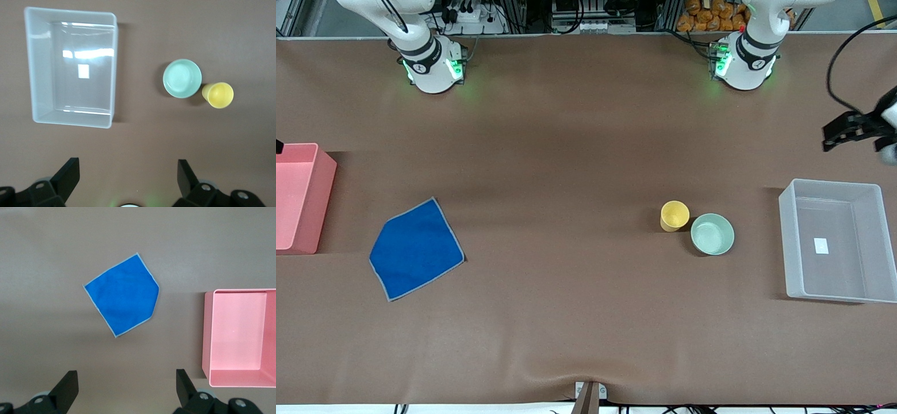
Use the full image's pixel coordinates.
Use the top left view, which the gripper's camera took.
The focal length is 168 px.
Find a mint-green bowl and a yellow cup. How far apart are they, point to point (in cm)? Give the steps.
Mint-green bowl: pixel (182, 78), depth: about 56.3 cm
Yellow cup: pixel (218, 95), depth: about 52.9 cm
Offset across the image: about 12.2 cm
Depth offset = 56.3 - 52.9 = 3.4 cm
Straight-line distance = sqrt(offset across the image^2 + depth offset^2) = sqrt(12.2^2 + 3.4^2) = 12.7 cm
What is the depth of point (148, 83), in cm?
57.0
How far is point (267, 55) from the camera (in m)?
0.541
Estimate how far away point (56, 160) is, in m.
0.639
